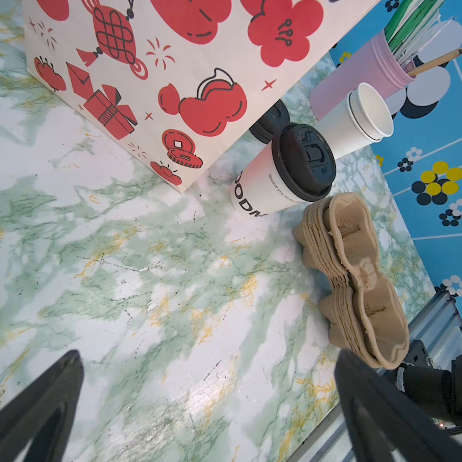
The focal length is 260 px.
<question>Suppose the brown pulp cup carrier stays put and the gripper edges right from the camera's view. Does the gap between them shrink?</question>
<answer>yes</answer>
<question>Were the brown pulp cup carrier exchanged with an item placed at the very middle of the picture, in which direction, left or right, would the brown pulp cup carrier be carried?</question>
<answer>left</answer>
